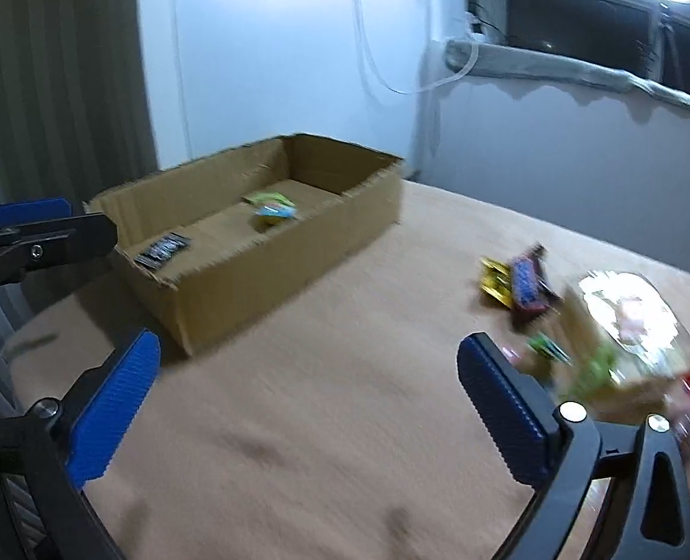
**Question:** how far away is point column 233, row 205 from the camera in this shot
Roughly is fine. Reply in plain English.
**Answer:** The range from the camera to point column 233, row 205 is 15 inches.

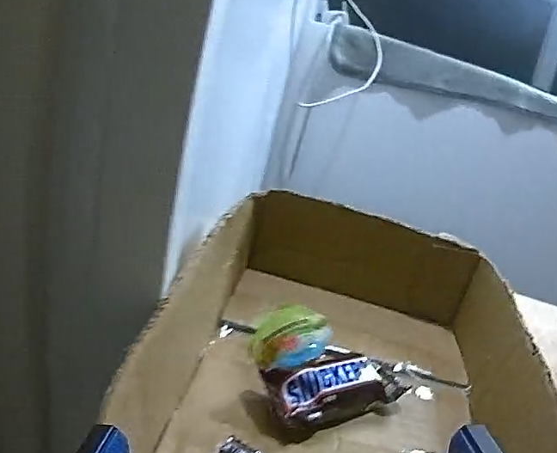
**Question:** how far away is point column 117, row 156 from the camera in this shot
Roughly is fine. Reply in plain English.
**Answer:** The range from the camera to point column 117, row 156 is 7 inches.

